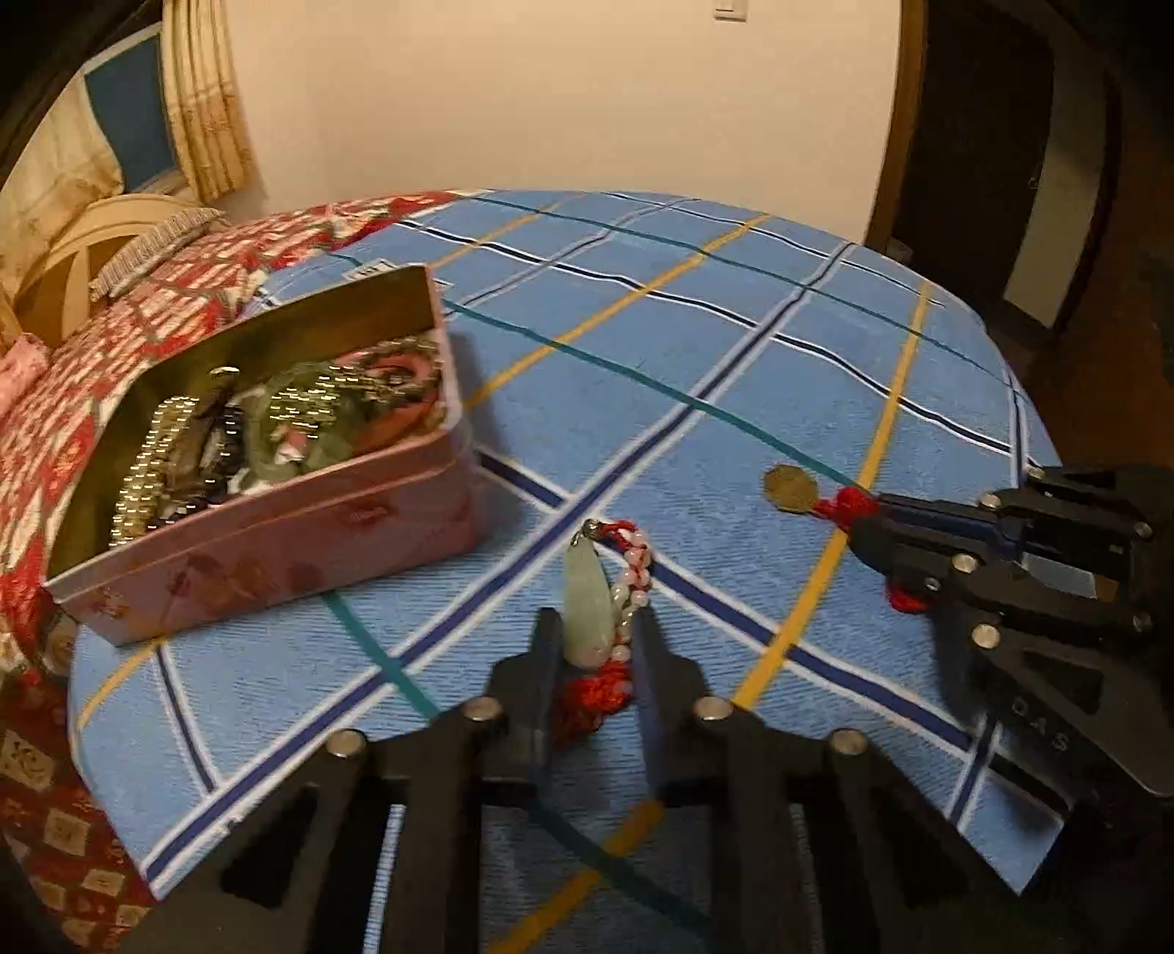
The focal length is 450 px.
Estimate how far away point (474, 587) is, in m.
0.135
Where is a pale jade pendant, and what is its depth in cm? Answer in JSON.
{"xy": [588, 624], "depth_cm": 12.2}
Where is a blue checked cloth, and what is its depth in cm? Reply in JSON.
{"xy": [230, 704], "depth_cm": 9.9}
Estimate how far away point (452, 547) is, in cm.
13.7
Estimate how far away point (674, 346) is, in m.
0.211
